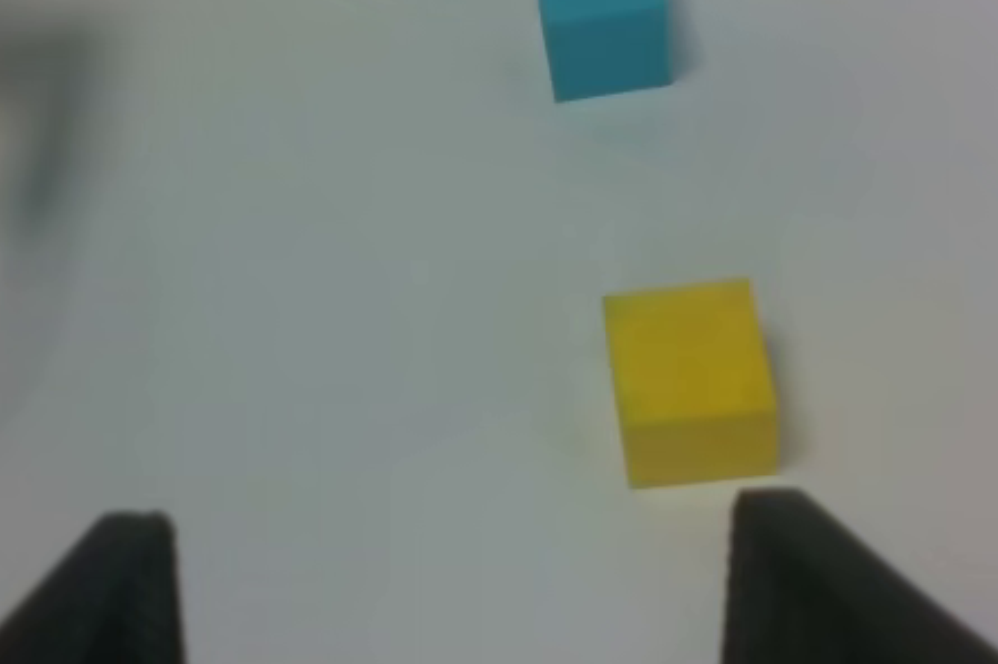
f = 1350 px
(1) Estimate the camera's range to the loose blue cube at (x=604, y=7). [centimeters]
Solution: 43.1 centimeters.
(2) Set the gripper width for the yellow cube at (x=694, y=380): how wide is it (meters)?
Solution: 0.041 meters.
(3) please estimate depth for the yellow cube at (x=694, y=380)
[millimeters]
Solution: 354 millimeters.
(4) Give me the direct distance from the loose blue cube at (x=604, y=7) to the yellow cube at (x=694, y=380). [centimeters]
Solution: 13.5 centimeters.
